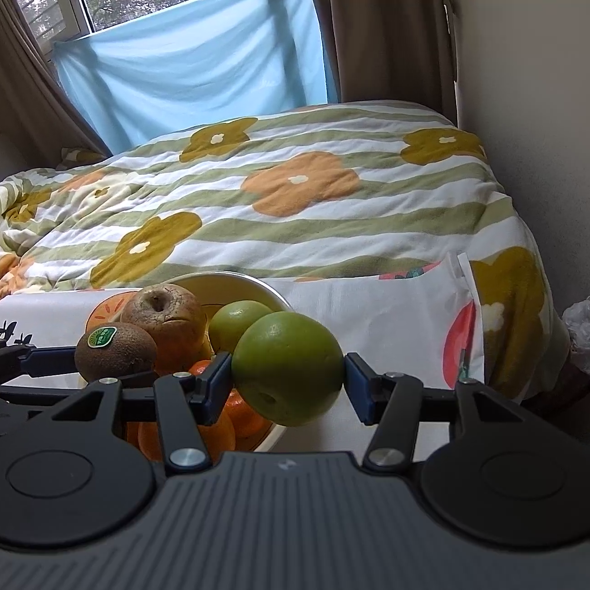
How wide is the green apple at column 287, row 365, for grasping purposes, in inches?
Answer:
The green apple at column 287, row 365: about 1.7 inches.
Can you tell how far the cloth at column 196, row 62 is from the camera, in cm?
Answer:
That's 126.0 centimeters.
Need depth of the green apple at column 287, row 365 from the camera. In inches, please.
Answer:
The green apple at column 287, row 365 sits about 4.8 inches away.
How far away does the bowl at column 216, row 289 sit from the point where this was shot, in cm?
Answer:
31.0 centimeters or so.
